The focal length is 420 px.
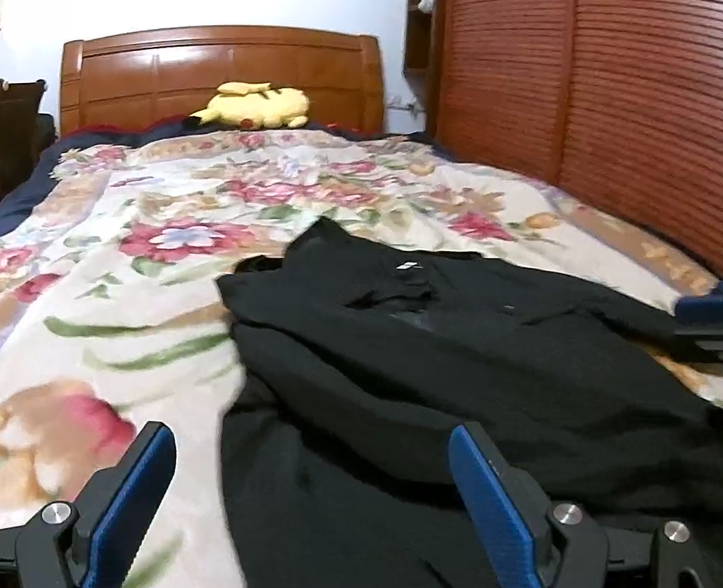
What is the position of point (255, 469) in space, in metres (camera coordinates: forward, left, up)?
(0.200, 0.054, -0.091)

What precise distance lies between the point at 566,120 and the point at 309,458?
1096 millimetres

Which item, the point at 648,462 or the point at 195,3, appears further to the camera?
the point at 195,3

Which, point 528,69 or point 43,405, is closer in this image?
point 43,405

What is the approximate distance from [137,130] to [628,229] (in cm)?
149.3

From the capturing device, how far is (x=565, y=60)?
2.966 ft

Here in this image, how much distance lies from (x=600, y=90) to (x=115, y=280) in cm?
109.0

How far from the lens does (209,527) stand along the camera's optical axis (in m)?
0.18

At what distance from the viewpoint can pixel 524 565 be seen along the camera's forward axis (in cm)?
6.2

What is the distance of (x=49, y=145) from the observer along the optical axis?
3.504 ft

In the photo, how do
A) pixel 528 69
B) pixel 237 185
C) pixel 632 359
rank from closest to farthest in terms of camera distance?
pixel 632 359 → pixel 237 185 → pixel 528 69

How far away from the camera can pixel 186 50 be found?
126.9 centimetres

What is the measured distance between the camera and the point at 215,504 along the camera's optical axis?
0.632 ft

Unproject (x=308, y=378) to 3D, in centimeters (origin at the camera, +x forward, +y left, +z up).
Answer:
(24.2, 3.1, -5.0)

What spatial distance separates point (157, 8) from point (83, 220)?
1.17m

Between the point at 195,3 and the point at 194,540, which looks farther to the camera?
the point at 195,3

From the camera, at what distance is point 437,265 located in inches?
18.69

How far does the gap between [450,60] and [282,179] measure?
92.9 cm

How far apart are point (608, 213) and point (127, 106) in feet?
5.06

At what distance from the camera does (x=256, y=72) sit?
1.41 metres

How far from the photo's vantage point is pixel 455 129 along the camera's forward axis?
1.41 metres

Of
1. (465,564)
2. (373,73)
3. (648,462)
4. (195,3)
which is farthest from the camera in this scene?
(373,73)

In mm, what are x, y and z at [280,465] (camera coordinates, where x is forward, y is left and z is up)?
(205, 41, -90)
